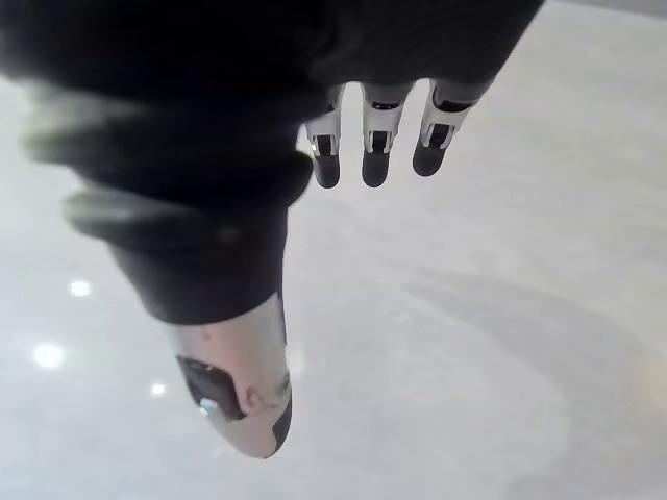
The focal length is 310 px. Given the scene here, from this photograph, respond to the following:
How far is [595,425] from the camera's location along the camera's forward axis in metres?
0.21

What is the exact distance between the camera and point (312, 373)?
8.24 inches

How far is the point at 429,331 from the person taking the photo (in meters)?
0.23

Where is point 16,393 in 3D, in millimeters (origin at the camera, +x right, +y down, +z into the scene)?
(-189, 81, 188)

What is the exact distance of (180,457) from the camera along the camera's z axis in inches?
6.98

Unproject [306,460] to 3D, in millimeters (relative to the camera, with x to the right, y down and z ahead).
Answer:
(-10, 116, 182)

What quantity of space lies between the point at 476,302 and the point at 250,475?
0.20 meters

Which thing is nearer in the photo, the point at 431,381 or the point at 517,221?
the point at 431,381

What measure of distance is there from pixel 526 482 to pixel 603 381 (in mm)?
100

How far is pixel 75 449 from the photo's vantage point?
0.575 feet

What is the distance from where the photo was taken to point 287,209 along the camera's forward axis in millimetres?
67

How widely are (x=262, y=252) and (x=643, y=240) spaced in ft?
1.33

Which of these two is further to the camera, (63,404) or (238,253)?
(63,404)

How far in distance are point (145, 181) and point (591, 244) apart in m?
0.37

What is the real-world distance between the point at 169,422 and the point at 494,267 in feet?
0.88

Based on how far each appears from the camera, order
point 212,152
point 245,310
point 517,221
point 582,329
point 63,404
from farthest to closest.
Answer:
point 517,221 → point 582,329 → point 63,404 → point 245,310 → point 212,152

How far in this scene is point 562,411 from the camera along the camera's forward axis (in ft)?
0.69

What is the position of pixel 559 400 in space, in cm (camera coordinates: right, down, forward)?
(16.0, 9.5, 21.3)

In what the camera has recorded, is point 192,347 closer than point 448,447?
Yes

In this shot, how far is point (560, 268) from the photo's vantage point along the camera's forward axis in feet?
0.90

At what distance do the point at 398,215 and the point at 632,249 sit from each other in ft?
0.74

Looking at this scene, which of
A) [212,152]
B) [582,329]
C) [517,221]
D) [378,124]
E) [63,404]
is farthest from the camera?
[517,221]

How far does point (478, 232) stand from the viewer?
0.29 m
